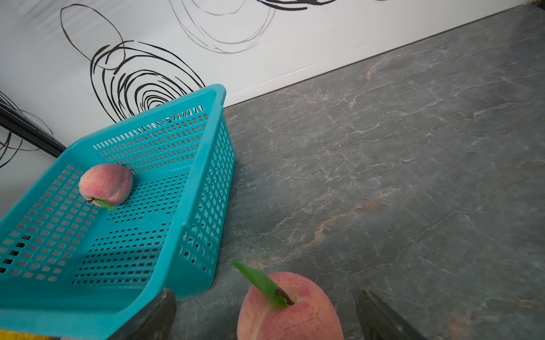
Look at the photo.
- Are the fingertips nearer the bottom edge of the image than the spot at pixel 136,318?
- no
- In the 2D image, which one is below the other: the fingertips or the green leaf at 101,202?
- the fingertips
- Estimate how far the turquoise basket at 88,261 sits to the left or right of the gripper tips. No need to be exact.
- 30 centimetres to the left
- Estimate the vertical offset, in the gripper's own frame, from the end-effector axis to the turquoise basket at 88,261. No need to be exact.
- 18 centimetres down
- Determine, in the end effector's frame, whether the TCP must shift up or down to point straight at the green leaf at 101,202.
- down
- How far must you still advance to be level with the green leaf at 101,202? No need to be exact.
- 21 centimetres
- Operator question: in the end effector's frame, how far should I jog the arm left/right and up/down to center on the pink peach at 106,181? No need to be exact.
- 28 centimetres to the left; 8 centimetres down
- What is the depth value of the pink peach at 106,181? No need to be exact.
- 33 centimetres
